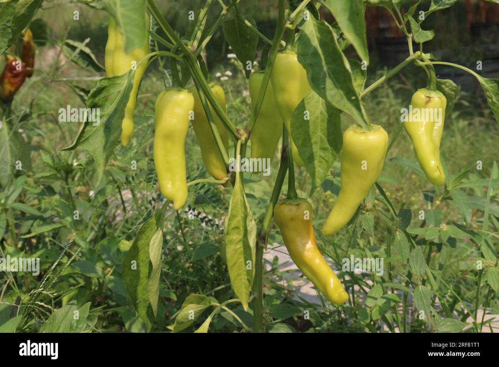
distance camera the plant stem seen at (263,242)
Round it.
80 cm
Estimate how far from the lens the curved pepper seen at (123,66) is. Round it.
71 cm
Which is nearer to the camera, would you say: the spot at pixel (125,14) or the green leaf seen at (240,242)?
the spot at pixel (125,14)
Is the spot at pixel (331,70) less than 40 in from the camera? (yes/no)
yes
